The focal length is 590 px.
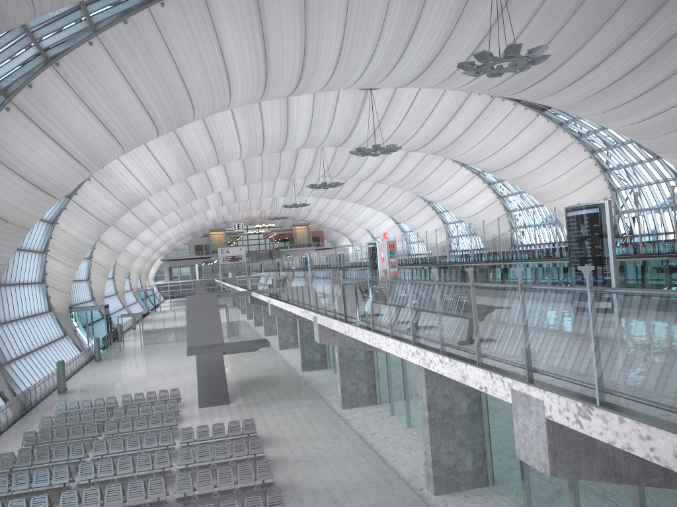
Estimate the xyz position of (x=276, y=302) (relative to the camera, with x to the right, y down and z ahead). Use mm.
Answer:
(-2356, 1877, 22345)

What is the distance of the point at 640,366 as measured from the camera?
392 centimetres

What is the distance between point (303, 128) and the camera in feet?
157

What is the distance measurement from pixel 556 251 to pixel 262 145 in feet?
121

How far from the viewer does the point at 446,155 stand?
5655cm

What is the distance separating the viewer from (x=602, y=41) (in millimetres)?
32004

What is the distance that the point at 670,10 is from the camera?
1194 inches

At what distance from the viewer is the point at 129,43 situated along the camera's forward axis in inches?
973

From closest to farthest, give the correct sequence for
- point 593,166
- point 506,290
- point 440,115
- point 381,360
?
1. point 506,290
2. point 381,360
3. point 440,115
4. point 593,166

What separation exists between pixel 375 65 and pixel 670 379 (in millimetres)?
30904

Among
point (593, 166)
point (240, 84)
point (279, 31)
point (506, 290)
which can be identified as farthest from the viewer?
point (593, 166)

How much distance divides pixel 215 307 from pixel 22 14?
18390 mm

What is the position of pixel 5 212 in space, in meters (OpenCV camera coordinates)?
(-15.49, -1.89, 27.29)

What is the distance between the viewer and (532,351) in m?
5.19

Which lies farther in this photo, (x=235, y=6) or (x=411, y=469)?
(x=235, y=6)

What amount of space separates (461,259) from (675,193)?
9.69m

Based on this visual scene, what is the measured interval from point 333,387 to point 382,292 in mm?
21376

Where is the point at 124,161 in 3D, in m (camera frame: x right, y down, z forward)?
(-15.59, -6.72, 42.75)

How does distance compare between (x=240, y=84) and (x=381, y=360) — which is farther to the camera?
(x=240, y=84)

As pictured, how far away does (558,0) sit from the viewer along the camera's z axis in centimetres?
2936

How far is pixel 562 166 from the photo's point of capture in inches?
2090

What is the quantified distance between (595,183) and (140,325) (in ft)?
140

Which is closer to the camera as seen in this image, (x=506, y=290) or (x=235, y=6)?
(x=506, y=290)
